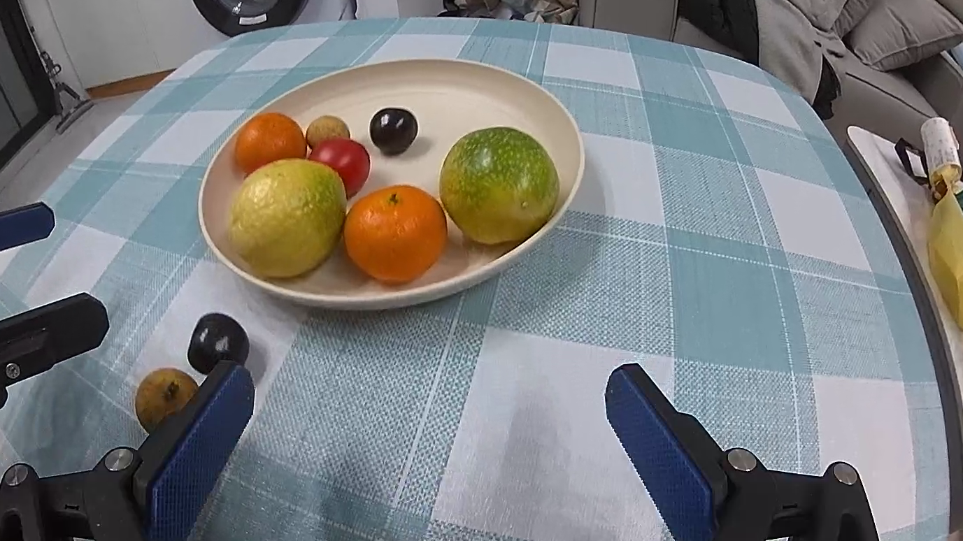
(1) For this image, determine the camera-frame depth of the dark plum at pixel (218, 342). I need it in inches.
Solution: 5.8 inches
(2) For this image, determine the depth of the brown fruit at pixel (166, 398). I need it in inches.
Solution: 5.0 inches
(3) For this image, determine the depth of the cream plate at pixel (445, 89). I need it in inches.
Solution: 10.6 inches
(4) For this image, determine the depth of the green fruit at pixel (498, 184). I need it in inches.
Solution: 5.9 inches
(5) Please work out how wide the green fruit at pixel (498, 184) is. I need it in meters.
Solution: 0.045 meters
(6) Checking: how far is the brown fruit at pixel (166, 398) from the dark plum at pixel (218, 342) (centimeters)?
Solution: 3.1 centimeters
